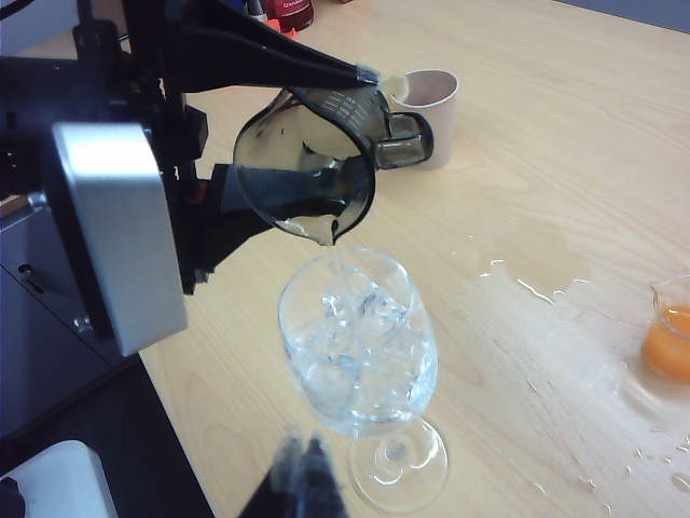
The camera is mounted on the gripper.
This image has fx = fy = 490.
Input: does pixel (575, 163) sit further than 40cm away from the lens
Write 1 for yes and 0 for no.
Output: 1
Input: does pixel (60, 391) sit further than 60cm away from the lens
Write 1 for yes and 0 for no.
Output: 1
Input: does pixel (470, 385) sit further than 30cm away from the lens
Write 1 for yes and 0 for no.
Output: 1
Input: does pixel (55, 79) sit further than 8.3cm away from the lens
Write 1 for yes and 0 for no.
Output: 1
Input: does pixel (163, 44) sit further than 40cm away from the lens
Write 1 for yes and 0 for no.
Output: 0
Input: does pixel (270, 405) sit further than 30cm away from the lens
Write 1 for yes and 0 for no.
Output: 1
